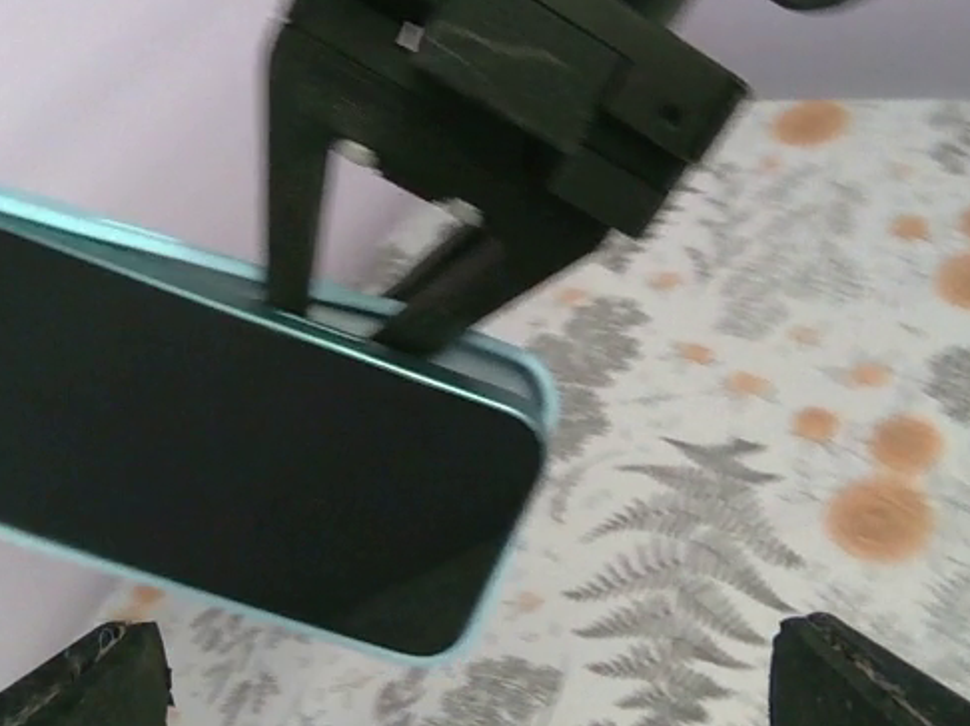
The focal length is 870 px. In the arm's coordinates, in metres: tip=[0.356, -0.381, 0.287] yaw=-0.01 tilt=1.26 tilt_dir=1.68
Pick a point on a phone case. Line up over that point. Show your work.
Phone case: pixel (478, 354)
Spot straight below the gripper: below the picture
Gap right in the picture ≈ -0.011 m
Gap up in the picture ≈ 0.089 m
Picture right, in the arm's axes = (cos(yaw), sin(yaw)) = (cos(-0.01), sin(-0.01)) = (1.000, -0.010)
Picture up, in the arm's axes = (-sin(yaw), cos(yaw)) = (0.010, 1.000)
Move = gap right * picture right + gap up * picture up = -0.011 * (1.000, -0.010) + 0.089 * (0.010, 1.000) = (-0.010, 0.089) m
Target = tip + move = (0.356, -0.381) + (-0.010, 0.089) = (0.346, -0.292) m
Distance to move = sqrt((-0.010)^2 + 0.089^2) = 0.090 m
Lined up before moving (within 0.02 m)? 0.090 >= 0.02, so no
